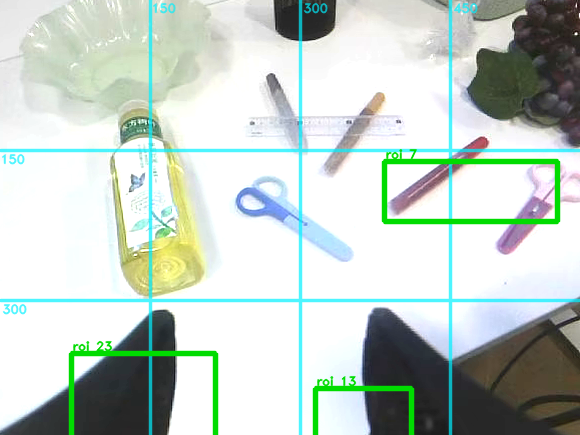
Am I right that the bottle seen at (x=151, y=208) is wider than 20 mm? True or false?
True
